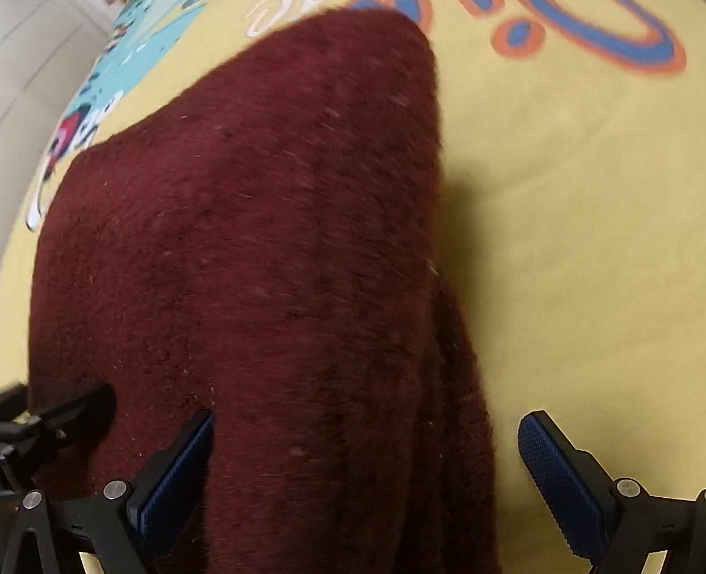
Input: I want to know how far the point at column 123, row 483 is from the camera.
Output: 62 mm
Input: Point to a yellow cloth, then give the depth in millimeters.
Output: column 638, row 263, 99 mm
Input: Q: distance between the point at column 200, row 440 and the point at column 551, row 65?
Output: 224 mm
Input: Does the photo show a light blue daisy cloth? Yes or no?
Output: no
